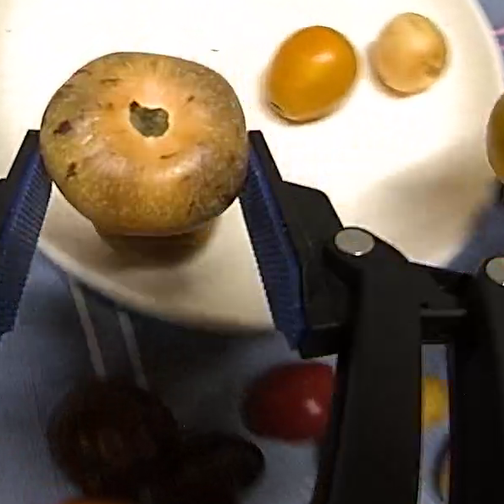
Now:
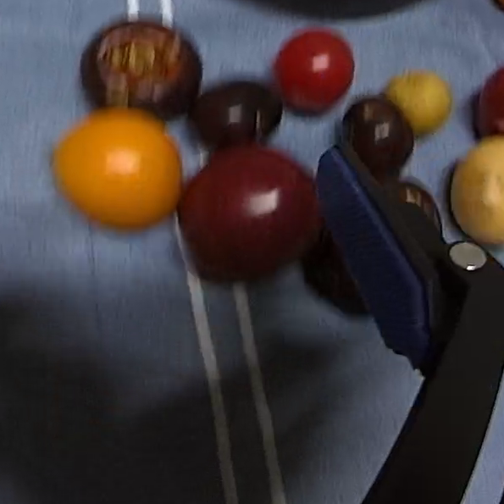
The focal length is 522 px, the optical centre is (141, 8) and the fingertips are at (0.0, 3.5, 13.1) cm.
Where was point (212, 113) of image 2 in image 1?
[191, 486]
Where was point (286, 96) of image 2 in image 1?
[270, 441]
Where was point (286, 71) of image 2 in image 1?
[271, 415]
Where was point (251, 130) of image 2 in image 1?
[233, 494]
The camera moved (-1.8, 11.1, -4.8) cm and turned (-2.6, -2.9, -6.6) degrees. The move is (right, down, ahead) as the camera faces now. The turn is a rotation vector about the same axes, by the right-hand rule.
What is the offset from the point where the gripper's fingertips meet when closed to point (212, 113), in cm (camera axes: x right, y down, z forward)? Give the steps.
Same point in image 1: (191, 486)
Lens distortion: too large to triangulate
Depth: about 16.2 cm
Right of the camera = (x - centre x) * depth / focal length = (212 - 141) * 16.2 / 522 = 2.2 cm
Down from the camera = (y - centre y) * depth / focal length = (113 - 8) * 16.2 / 522 = 3.3 cm
From the fingertips = (right, down, depth) - fingertips = (2.2, 3.3, 16.2) - (0.0, 3.5, 13.1) = (2.2, -0.2, 3.1) cm
Between the fingers? no
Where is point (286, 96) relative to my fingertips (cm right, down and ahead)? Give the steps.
Same point in image 1: (270, 441)
Lens distortion: too large to triangulate
Depth: about 18.1 cm
Right of the camera: about 5.2 cm
Down from the camera: about 3.2 cm
From the fingertips = (right, down, depth) - fingertips = (5.2, 3.2, 18.1) - (0.0, 3.5, 13.1) = (5.2, -0.3, 5.0) cm
Between the fingers? no
